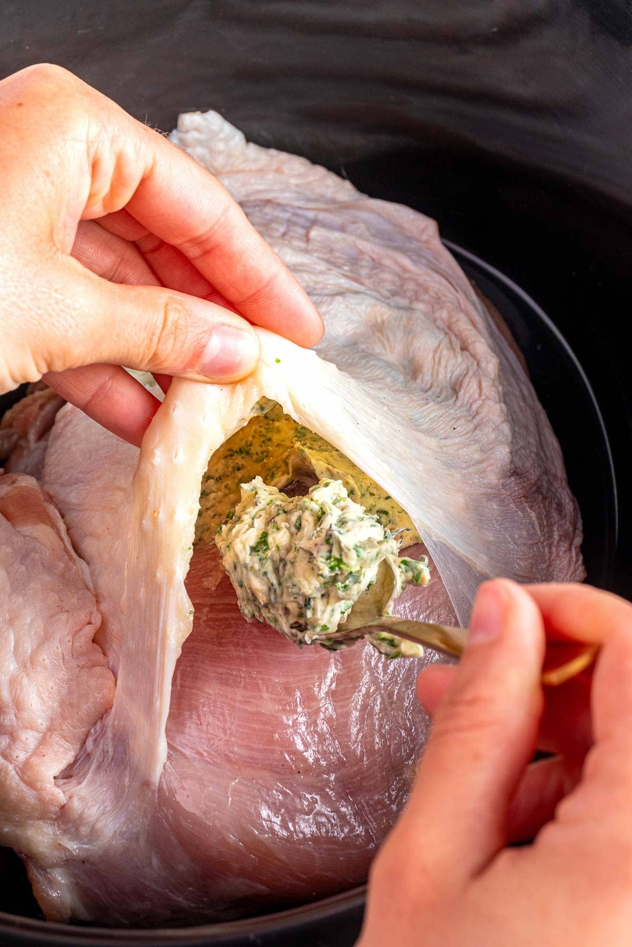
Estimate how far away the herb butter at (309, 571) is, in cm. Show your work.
Endpoints: (222, 563), (428, 563)
Physical size: about 4.7 cm
Apparent size = 428 - 222 = 206 px
Focal length: about 1670 px
Distance = focal length * physical size / apparent size = 1670 * 4.7 / 206 = 38.1 cm
